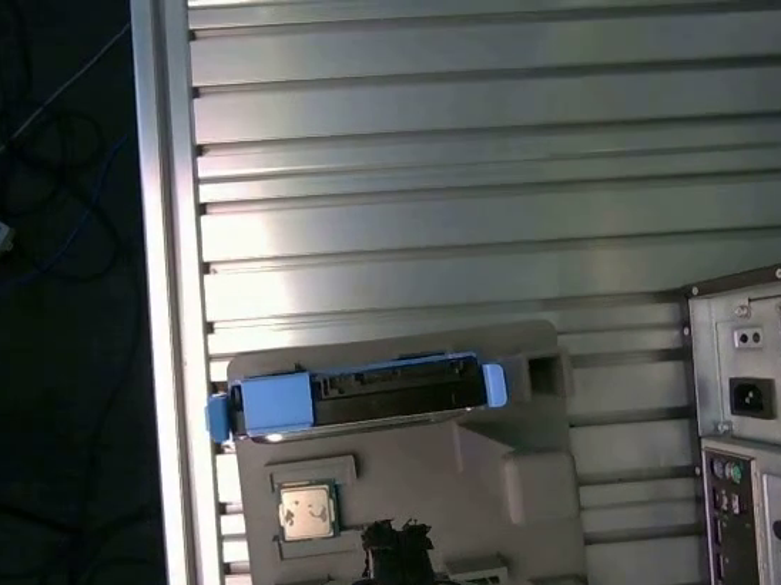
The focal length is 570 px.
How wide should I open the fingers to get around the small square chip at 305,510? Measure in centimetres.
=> 3.6 cm
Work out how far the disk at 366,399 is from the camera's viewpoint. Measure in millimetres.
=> 218 mm
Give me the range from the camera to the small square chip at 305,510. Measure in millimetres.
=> 350 mm
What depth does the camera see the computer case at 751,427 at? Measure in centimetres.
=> 34.0 cm
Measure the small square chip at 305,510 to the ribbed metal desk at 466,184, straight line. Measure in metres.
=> 0.237 m
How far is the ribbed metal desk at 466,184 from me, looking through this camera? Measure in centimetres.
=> 37.8 cm
